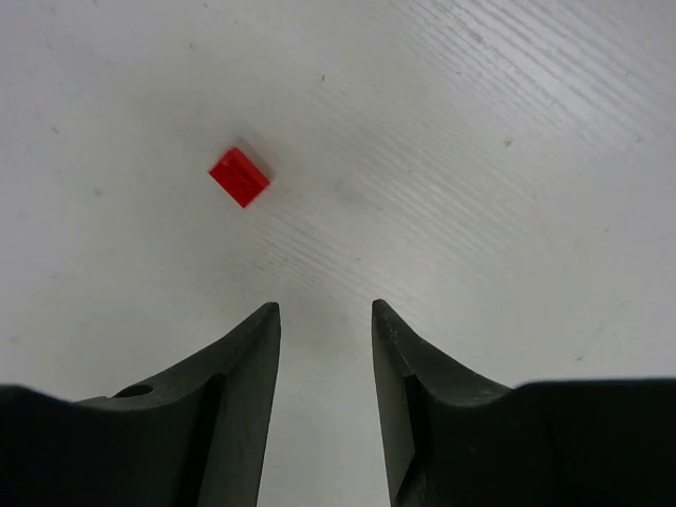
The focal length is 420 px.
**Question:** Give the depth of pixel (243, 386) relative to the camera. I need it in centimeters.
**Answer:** 9.1 cm.

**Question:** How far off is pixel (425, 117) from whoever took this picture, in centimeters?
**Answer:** 18.4 cm.

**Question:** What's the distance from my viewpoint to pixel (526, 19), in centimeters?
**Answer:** 16.6 cm.

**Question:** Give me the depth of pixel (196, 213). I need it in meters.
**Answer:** 0.212 m.

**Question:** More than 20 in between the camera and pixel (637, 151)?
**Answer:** No.

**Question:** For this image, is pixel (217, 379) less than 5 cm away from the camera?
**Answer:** No.

